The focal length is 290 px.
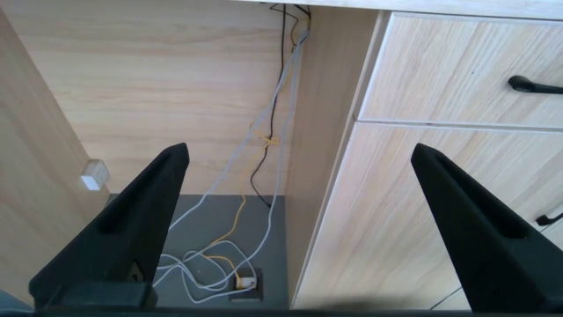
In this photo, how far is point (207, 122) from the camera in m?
0.963

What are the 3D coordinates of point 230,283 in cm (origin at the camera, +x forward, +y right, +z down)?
(101.5, -17.5, 38.8)

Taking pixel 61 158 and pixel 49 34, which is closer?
pixel 49 34

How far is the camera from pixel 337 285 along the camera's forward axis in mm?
726

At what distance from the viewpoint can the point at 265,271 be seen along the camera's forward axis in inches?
41.05

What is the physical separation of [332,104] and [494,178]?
25.7 centimetres

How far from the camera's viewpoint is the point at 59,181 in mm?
911

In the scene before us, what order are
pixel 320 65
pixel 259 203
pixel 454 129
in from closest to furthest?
pixel 454 129 < pixel 320 65 < pixel 259 203

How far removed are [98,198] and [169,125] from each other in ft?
1.395

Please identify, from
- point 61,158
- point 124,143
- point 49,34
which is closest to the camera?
point 49,34

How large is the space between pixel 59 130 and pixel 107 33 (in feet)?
1.166

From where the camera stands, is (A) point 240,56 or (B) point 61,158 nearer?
(A) point 240,56

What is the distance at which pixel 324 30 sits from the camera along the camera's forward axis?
0.532 meters

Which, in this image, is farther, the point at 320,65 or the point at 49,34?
the point at 49,34

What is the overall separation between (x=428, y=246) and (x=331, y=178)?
10.79 inches

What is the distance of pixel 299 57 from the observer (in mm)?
781

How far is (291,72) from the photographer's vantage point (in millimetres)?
819

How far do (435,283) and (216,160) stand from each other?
0.766 m

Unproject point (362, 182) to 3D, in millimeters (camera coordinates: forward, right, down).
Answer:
(437, 119, 21)

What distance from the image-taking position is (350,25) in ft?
1.225

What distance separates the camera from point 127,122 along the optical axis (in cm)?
95.9

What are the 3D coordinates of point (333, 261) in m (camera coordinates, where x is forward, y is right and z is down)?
(0.632, 0.110, 0.197)

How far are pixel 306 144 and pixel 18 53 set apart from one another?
2.514 feet
